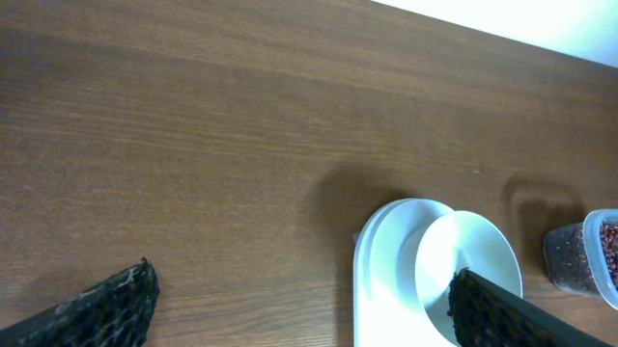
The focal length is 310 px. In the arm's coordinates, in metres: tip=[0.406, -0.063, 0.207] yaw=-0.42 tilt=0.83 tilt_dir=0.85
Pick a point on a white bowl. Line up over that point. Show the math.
White bowl: at (464, 242)
Where the gripper would land: (235, 279)
Gap right in the picture: about 0.225 m
Gap up in the picture: about 0.039 m
Picture right, in the arm's axes = (cos(yaw), sin(yaw)) = (cos(-0.42), sin(-0.42)) = (0.913, -0.408)
Picture up, in the arm's axes = (-sin(yaw), cos(yaw)) = (0.408, 0.913)
Move = gap right * picture right + gap up * picture up = 0.225 * (0.913, -0.408) + 0.039 * (0.408, 0.913) = (0.221, -0.056) m
Goal = tip + move = (0.406, -0.063) + (0.221, -0.056) = (0.627, -0.119) m
Length of the move = sqrt(0.221^2 + (-0.056)^2) = 0.228 m
Lined up before moving (within 0.02 m)? 0.228 >= 0.02, so no
